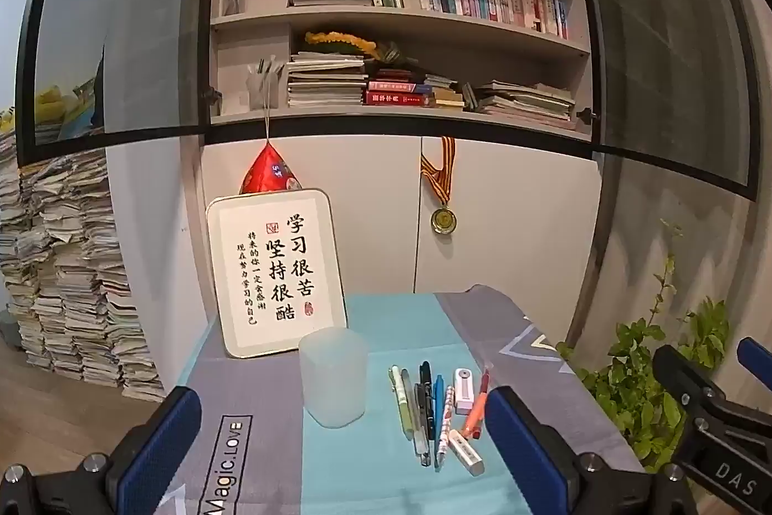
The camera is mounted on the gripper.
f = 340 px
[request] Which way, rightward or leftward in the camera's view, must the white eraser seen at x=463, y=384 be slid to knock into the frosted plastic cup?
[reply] Leftward.
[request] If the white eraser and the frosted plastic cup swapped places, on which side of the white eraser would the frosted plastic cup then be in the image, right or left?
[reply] Right.
